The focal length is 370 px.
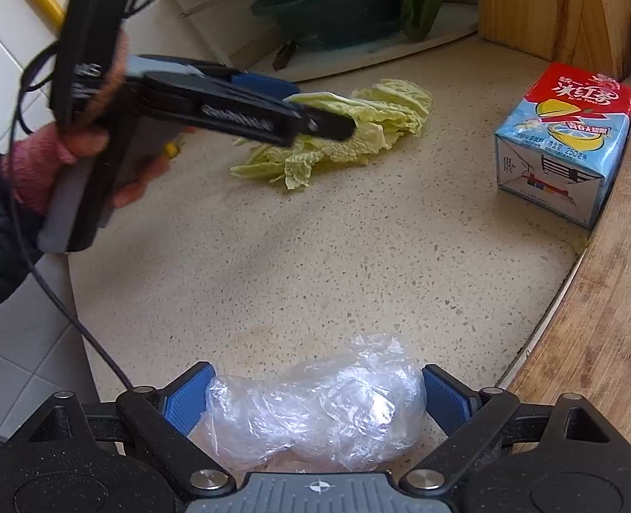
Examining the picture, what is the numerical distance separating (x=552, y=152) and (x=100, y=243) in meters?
0.415

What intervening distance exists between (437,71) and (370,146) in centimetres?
13.3

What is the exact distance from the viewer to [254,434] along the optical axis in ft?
0.356

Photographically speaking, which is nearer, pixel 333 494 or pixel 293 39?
pixel 333 494

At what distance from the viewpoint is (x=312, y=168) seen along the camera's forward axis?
272mm

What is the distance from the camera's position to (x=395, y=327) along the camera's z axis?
0.176 m

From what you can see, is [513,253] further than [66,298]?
No

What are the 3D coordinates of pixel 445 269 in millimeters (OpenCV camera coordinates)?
(68, 6, 183)

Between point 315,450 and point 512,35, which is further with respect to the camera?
point 512,35

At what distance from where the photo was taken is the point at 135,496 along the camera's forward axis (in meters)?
0.045

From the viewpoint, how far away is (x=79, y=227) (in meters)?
0.194

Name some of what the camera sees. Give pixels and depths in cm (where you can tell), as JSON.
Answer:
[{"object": "drink carton", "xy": [566, 146], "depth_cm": 14.5}, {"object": "crumpled clear plastic bag", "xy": [320, 421]}]

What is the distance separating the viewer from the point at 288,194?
0.266m

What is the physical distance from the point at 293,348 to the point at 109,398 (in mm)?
154

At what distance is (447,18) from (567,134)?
0.914 ft

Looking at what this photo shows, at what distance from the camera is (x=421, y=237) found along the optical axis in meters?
0.200

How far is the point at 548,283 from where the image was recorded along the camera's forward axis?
155 mm

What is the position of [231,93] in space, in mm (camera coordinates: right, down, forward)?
(-43, -84, 170)
